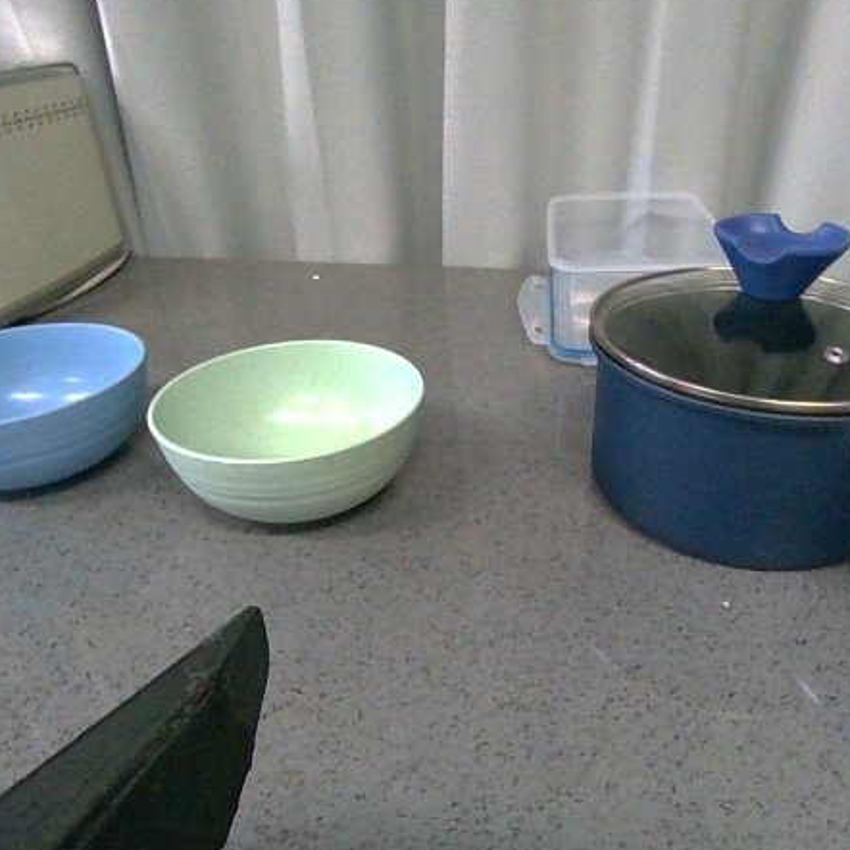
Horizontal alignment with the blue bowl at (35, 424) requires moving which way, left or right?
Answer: left
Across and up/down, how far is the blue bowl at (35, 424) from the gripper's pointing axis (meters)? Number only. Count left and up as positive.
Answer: [0.230, -0.096]
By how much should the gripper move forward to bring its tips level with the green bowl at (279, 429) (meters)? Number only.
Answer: 0.302
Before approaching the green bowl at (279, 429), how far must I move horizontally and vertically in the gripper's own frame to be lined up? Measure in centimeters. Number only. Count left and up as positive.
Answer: [13.5, -13.1]
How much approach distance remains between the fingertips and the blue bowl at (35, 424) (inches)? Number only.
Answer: 9.5
